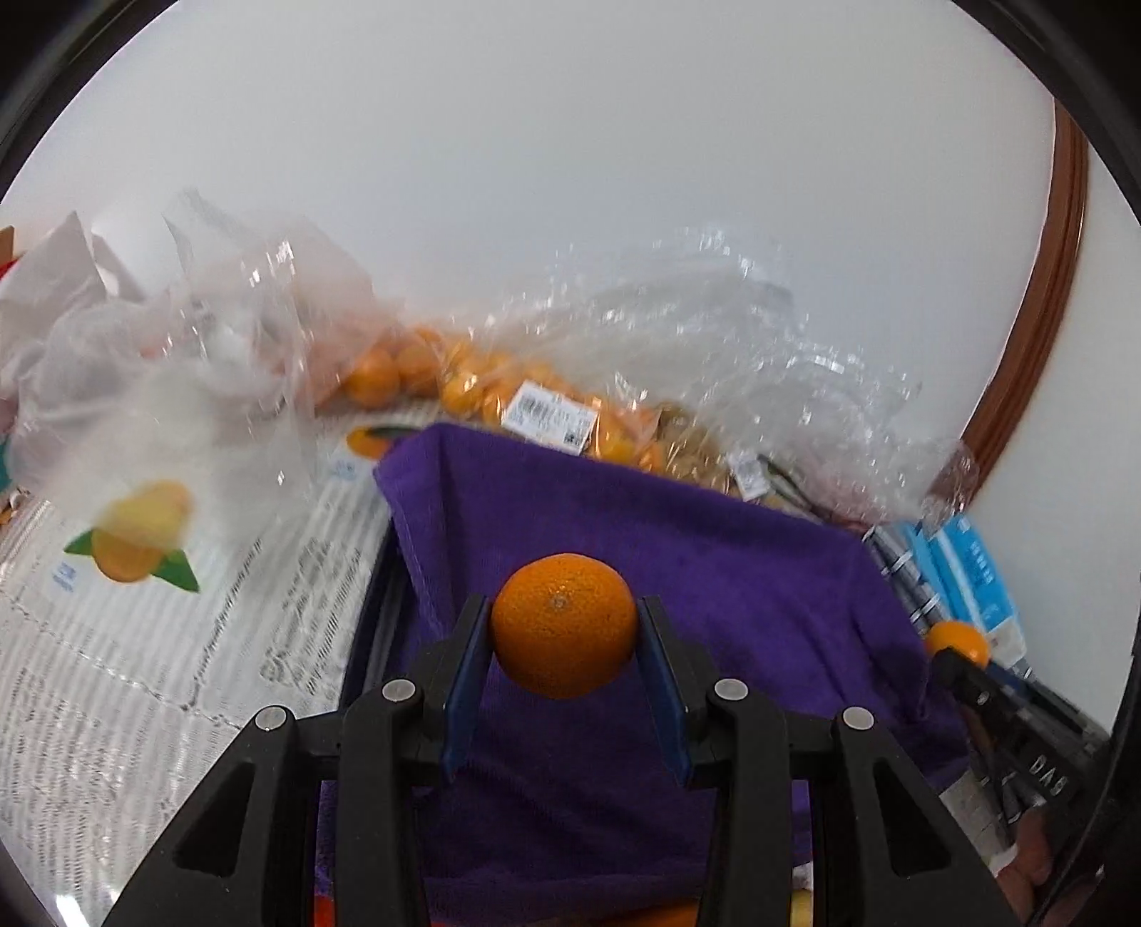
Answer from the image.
Quick check: is the orange at column 564, row 616 more than 20 mm wide? Answer yes or no. yes
The purple towel at column 564, row 812 stays where it is. Does the orange at column 564, row 616 need to move up or down in the image to get there? down
